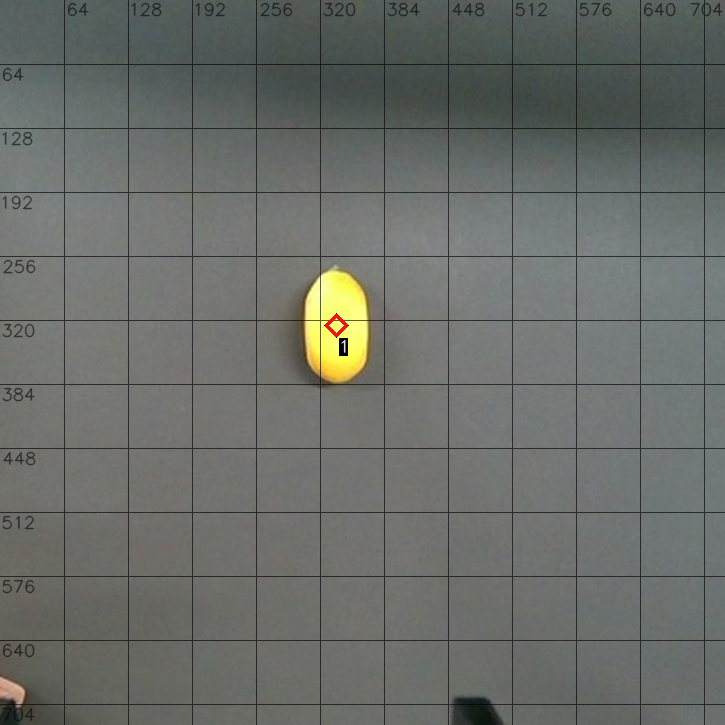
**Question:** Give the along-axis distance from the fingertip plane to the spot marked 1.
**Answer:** 0.40 m

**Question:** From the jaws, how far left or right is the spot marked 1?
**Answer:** right by 0.05 m

